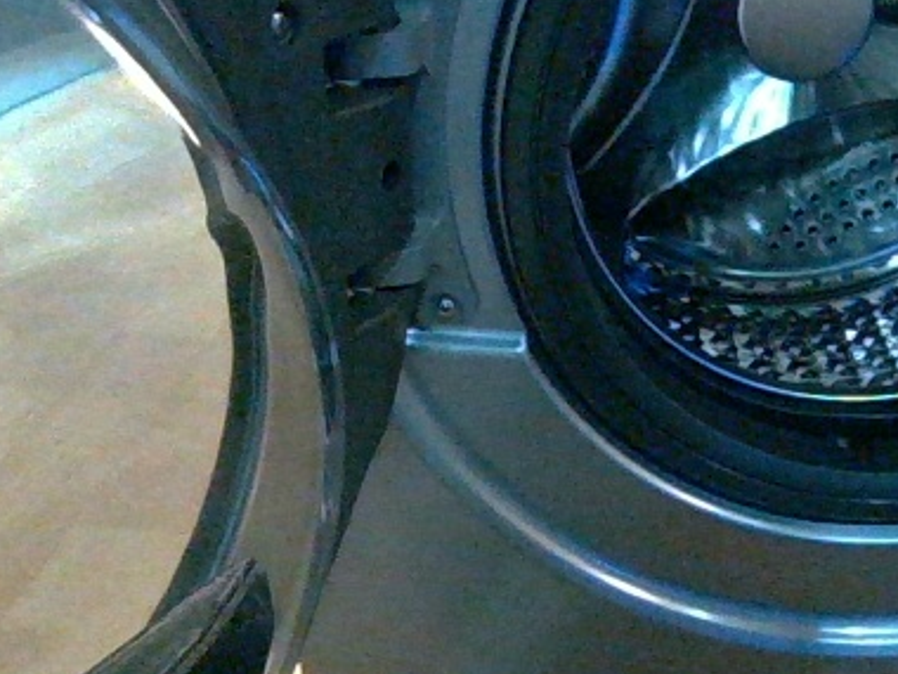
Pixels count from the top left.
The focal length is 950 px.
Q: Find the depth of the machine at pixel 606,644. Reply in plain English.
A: 0.533 meters or so.
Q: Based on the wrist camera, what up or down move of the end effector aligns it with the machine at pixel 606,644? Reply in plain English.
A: The machine at pixel 606,644 is 0.309 meters down.
